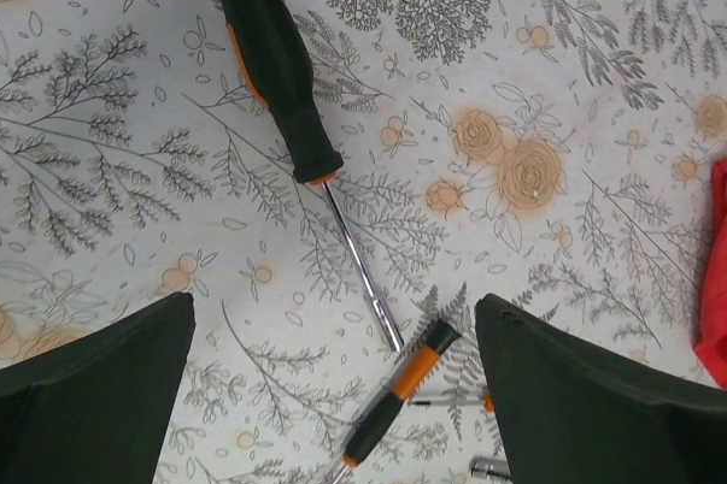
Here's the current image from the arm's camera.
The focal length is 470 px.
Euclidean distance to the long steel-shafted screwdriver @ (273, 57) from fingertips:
11.4 cm
